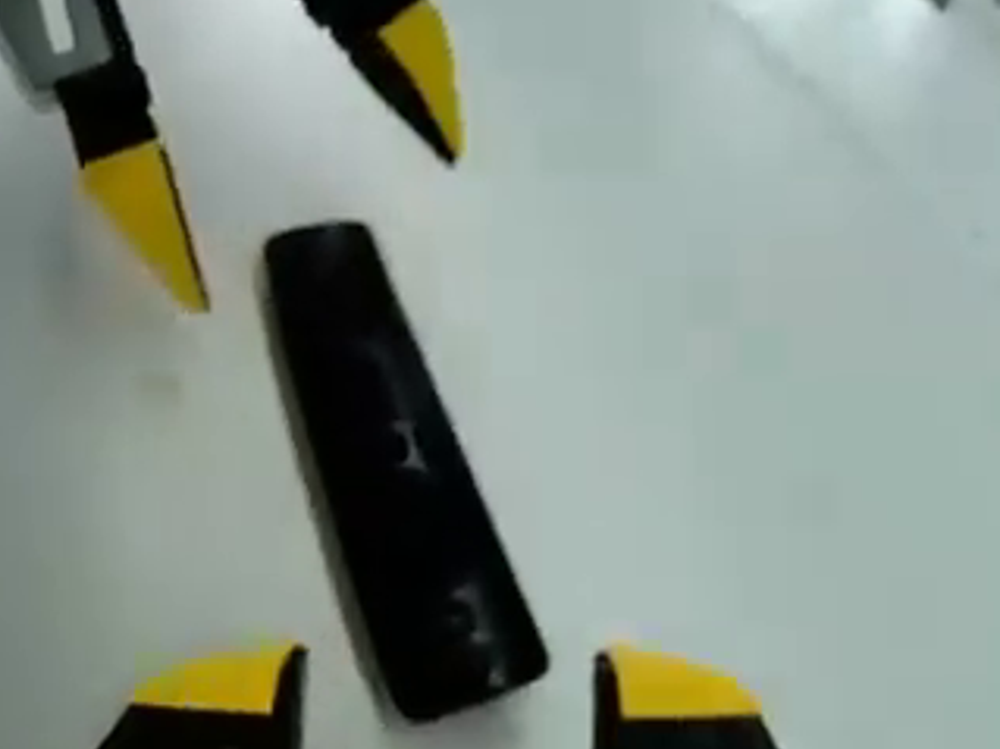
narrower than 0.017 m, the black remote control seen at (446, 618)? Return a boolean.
False
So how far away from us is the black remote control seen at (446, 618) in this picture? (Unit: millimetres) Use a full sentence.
The camera sees the black remote control seen at (446, 618) at a depth of 154 mm.
